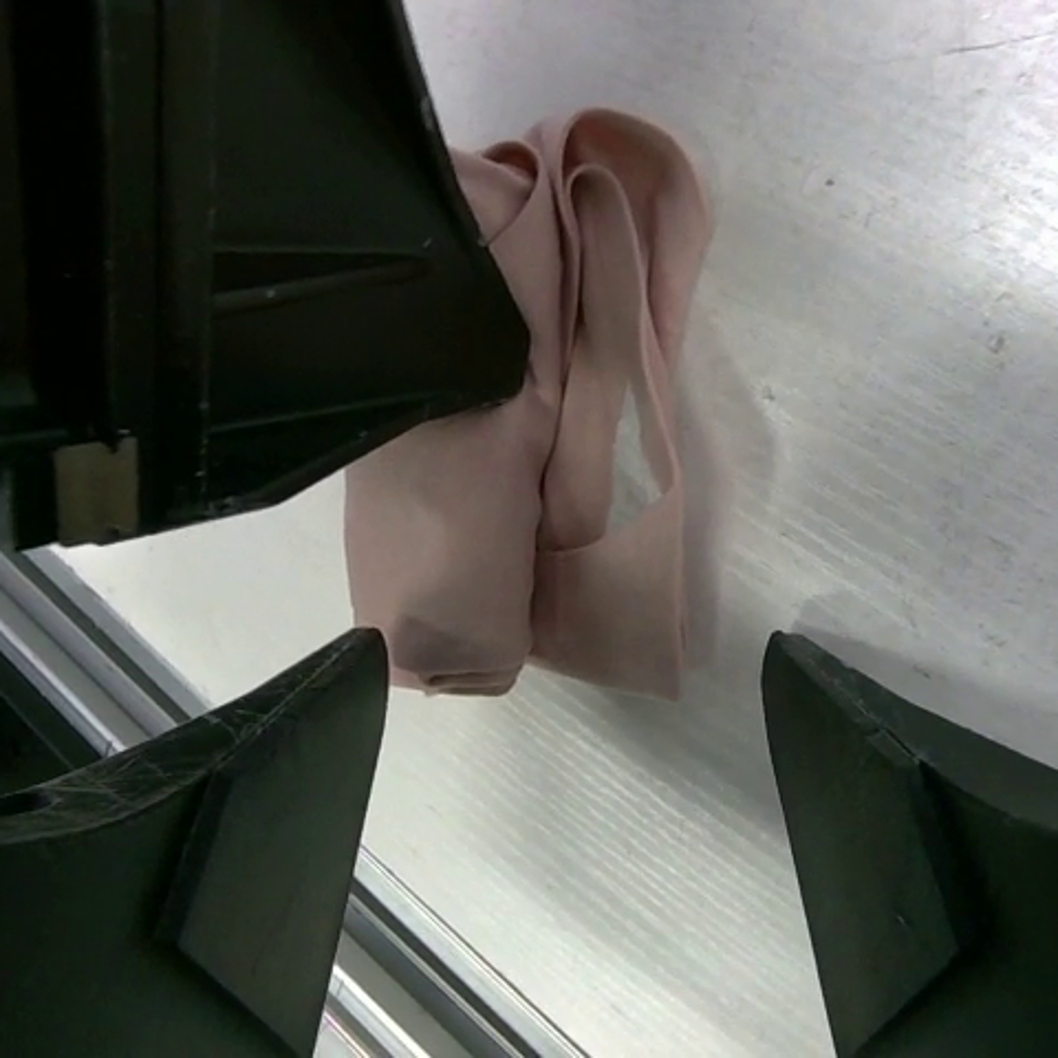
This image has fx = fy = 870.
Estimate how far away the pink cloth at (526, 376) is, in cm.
15.8
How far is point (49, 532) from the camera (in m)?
0.071
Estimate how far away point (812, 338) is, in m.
0.145
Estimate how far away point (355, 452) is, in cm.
11.7
